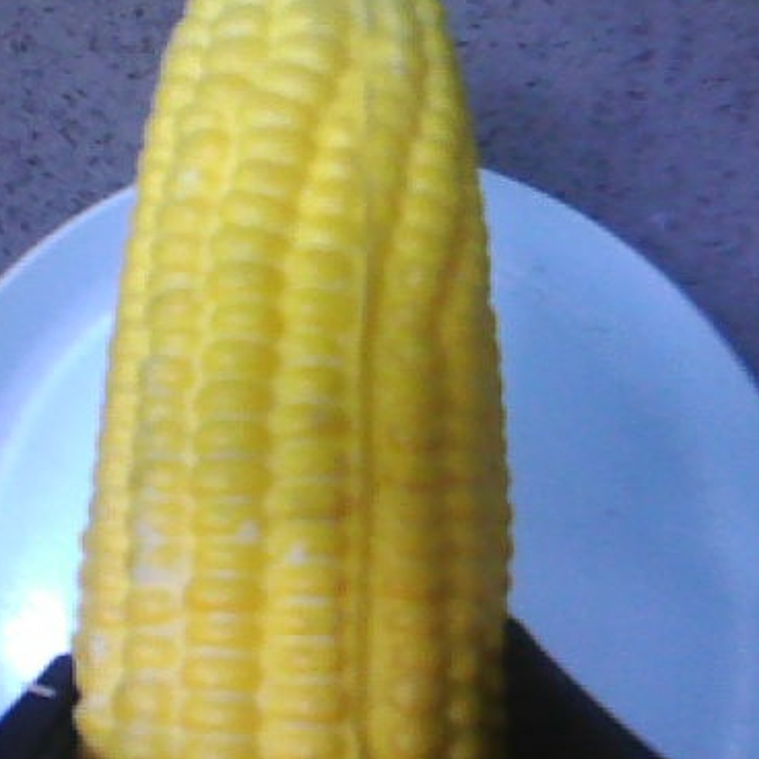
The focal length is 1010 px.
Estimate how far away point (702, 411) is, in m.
0.191
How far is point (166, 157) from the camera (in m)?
0.109
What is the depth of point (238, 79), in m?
0.107
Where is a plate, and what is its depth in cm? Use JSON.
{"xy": [677, 578], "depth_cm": 19.4}
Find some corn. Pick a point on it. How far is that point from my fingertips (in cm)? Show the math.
Where the fingertips would meet: pixel (304, 725), depth ≈ 11.7 cm
Corn: pixel (291, 615), depth ≈ 8.5 cm
Ahead = object depth − fingertip depth = 8.5 − 11.7 = -3.2 cm
Right of the fingertips ≈ -0.2 cm
Down from the fingertips ≈ -1.8 cm
Total distance = √(ahead² + right² + down²) = √((-3.2)² + (-0.2)² + (-1.8)²) = 3.7 cm
